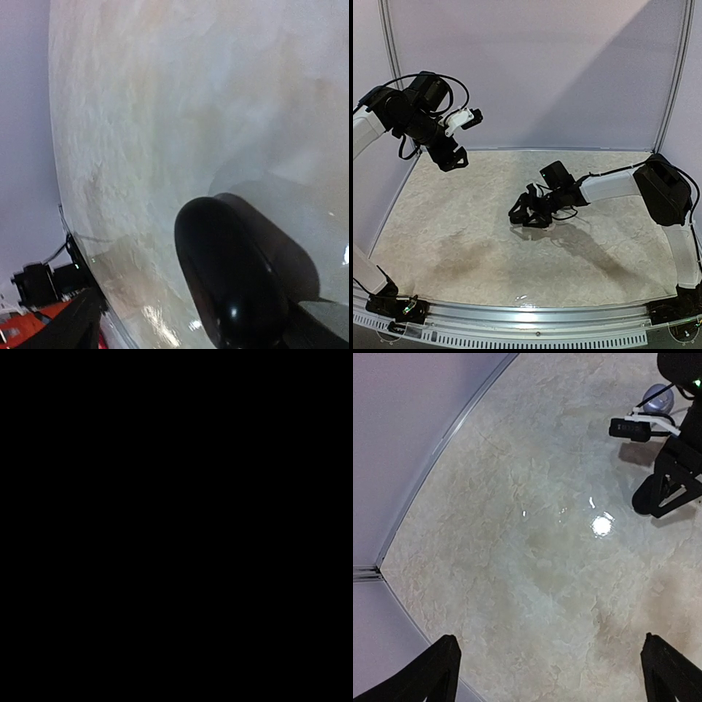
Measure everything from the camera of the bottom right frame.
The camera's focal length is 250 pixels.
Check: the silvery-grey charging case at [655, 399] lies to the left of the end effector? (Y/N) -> N
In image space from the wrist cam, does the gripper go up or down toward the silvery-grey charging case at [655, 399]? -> up
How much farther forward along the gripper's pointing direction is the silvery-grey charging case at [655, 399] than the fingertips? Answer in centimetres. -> 33.9 cm
